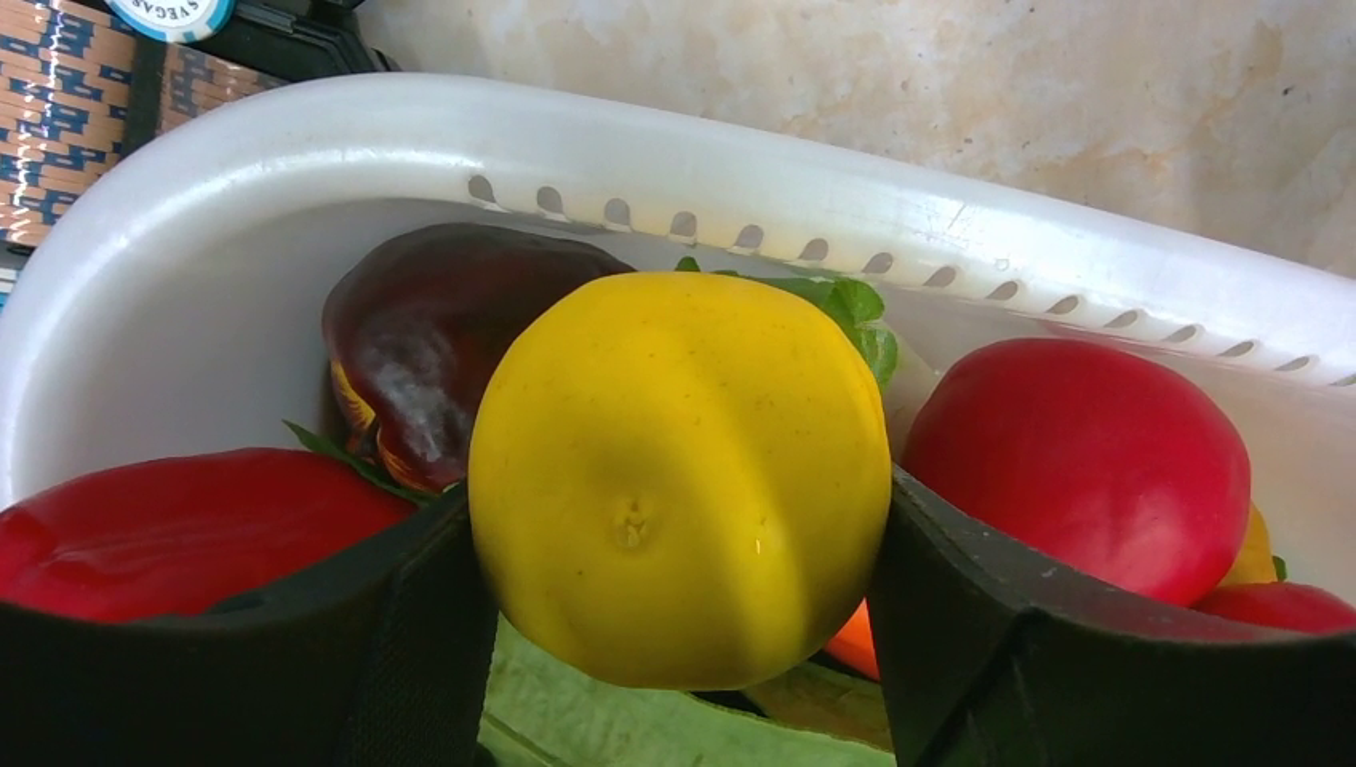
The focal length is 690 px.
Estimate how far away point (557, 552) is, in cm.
10.5
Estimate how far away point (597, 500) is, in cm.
10.4
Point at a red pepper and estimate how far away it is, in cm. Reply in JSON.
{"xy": [167, 534], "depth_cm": 12.2}
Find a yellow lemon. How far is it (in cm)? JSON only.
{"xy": [680, 467], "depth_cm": 10.1}
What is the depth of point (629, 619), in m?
0.104
